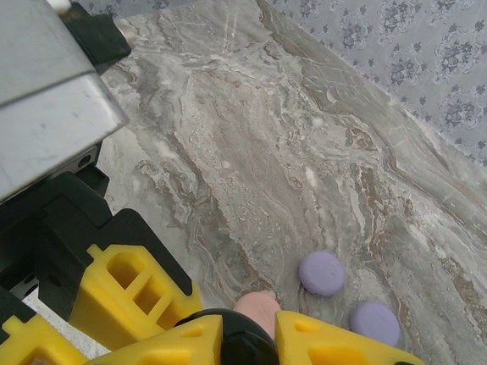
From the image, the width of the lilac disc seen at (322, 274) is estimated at 4.8 centimeters.
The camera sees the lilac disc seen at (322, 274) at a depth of 34.9 centimeters.
